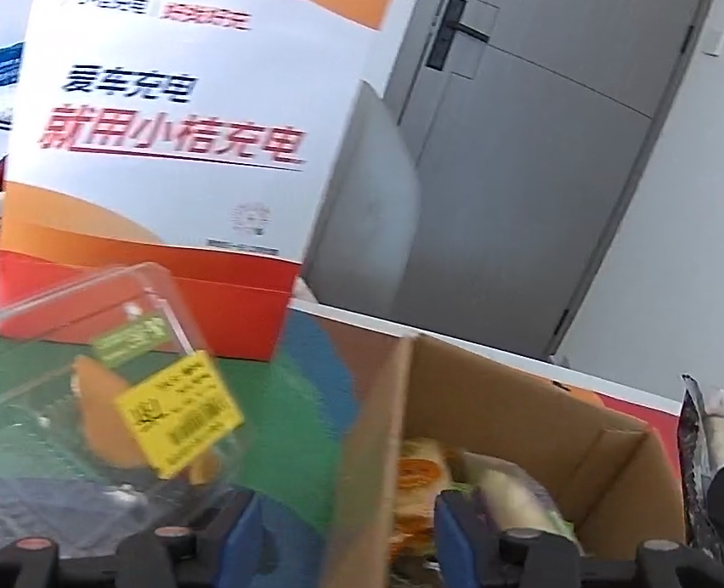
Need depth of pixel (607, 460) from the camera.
The depth is 0.327 meters.

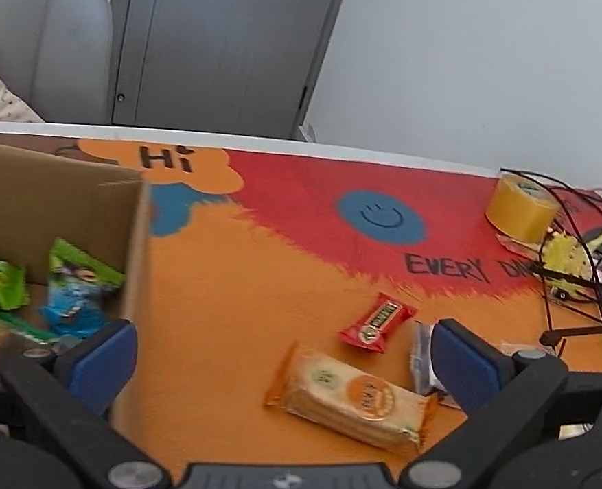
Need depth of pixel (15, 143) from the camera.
The depth is 0.422 meters.

